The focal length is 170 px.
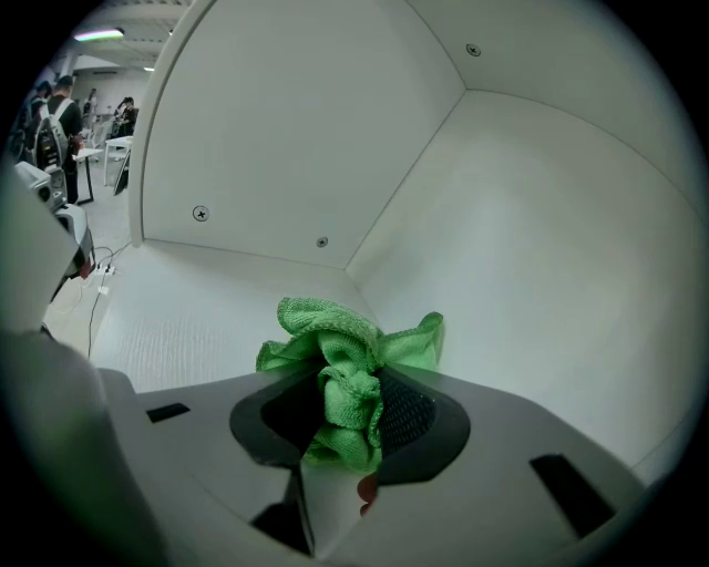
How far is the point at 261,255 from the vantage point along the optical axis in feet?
0.568

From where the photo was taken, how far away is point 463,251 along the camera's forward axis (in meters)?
0.150

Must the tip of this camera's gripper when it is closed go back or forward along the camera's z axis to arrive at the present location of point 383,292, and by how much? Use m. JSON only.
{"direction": "forward", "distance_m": 0.105}

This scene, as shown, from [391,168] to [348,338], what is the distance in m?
0.187

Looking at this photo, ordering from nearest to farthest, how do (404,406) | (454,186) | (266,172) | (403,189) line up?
(404,406) → (266,172) → (454,186) → (403,189)

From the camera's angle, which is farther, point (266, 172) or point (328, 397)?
point (266, 172)

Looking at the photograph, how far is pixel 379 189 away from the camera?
183 millimetres

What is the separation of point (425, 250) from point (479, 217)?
66 mm

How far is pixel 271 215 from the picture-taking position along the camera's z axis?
5.96 inches

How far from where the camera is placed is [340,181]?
157 mm

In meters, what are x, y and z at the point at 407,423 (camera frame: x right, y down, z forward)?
(0.025, 0.067, 0.063)

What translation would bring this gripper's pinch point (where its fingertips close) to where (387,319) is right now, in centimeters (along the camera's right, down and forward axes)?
(4.8, -0.5, 9.6)

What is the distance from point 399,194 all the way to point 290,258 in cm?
16.0

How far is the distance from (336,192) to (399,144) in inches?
3.58

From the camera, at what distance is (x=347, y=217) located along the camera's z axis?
0.191 m

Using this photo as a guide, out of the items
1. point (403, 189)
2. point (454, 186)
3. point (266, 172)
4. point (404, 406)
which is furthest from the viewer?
point (403, 189)

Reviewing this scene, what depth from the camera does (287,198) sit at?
148 millimetres

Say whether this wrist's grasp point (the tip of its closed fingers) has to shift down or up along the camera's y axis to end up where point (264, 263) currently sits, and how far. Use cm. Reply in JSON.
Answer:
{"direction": "up", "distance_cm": 7.3}

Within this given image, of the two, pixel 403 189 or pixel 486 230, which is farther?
pixel 403 189

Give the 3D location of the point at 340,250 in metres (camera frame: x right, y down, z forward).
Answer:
(-0.018, -0.040, 0.218)

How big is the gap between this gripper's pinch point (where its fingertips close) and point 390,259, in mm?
140

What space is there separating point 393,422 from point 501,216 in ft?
0.621

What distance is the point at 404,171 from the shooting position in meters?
0.178

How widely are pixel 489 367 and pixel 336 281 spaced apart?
192 mm

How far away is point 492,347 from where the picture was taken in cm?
12.4

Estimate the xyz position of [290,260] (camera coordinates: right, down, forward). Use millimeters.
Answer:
(-77, -25, 194)

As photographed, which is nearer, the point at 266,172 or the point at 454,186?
the point at 266,172
